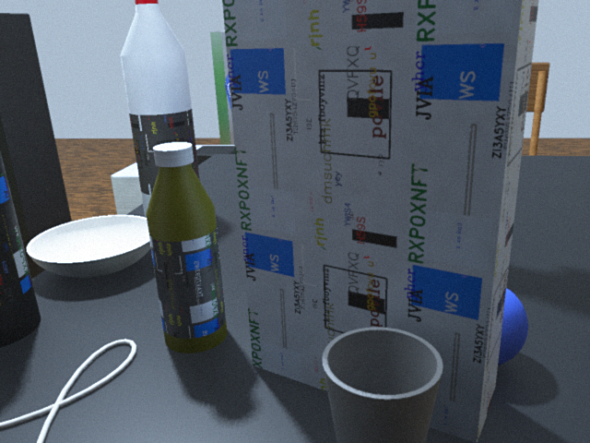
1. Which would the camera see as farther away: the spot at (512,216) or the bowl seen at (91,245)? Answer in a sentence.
In this photo, of the spot at (512,216) and the bowl seen at (91,245), the more distant one is the bowl seen at (91,245).
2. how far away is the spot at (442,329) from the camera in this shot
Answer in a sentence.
The spot at (442,329) lies at roughly 32.3 cm from the camera.
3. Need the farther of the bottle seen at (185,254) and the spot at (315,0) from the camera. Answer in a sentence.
Comparing the spot at (315,0) and the bottle seen at (185,254), the more distant object is the bottle seen at (185,254).
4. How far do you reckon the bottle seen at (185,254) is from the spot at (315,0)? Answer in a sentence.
Going straight from the bottle seen at (185,254) to the spot at (315,0) covers 21.6 cm.
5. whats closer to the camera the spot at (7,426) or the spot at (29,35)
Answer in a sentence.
Of the two, the spot at (7,426) and the spot at (29,35), the one nearest the camera is the spot at (7,426).
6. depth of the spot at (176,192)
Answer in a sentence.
The distance from the camera to the spot at (176,192) is 40.5 cm.
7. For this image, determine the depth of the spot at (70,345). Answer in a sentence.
The distance from the camera to the spot at (70,345) is 46.5 cm.
